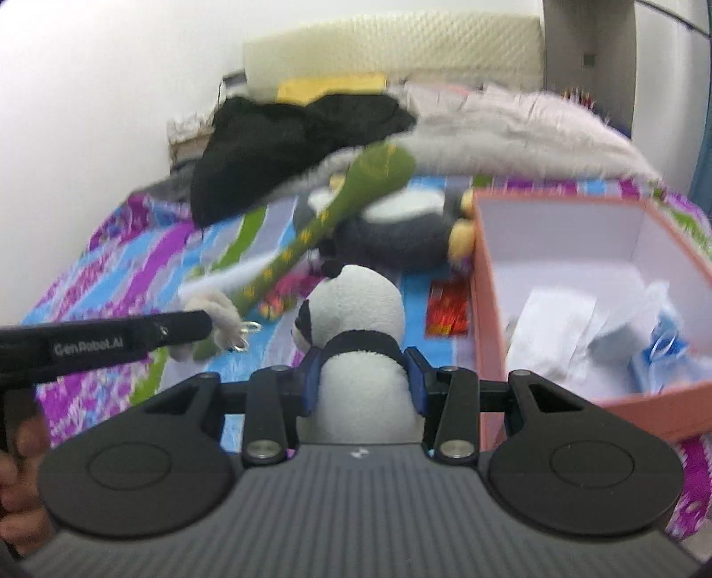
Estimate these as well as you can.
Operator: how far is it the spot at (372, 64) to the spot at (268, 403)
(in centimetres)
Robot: Best guess: 203.9 cm.
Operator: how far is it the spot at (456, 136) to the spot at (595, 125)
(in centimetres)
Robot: Best guess: 72.7 cm.
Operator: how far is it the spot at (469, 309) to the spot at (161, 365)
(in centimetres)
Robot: Best guess: 43.5 cm.
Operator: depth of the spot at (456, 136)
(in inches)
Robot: It's about 28.0 in away.
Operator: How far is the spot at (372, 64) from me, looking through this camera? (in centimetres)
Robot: Depth: 167.0 cm.
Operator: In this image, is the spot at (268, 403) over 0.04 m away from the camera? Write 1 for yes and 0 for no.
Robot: 1
